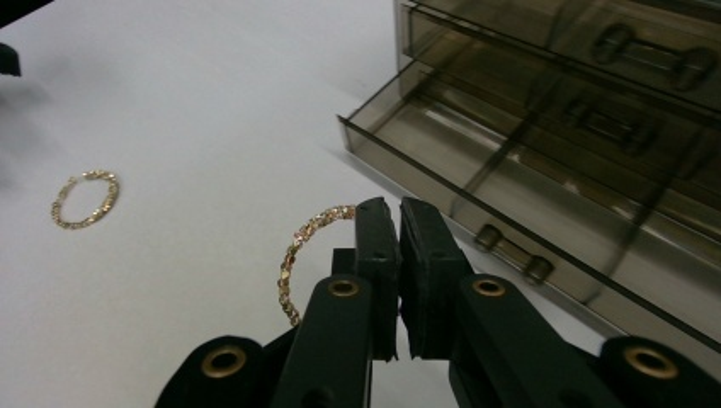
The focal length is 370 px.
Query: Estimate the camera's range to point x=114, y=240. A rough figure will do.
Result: 223 mm
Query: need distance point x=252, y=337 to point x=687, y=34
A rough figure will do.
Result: 209 mm
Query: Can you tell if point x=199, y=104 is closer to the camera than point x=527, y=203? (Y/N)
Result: N
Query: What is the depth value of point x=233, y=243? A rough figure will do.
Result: 210 mm
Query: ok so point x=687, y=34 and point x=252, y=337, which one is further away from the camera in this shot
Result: point x=252, y=337
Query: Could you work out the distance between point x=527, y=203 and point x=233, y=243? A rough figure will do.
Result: 164 mm
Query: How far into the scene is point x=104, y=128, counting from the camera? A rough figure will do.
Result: 280 mm
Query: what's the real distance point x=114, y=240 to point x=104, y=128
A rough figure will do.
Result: 108 mm
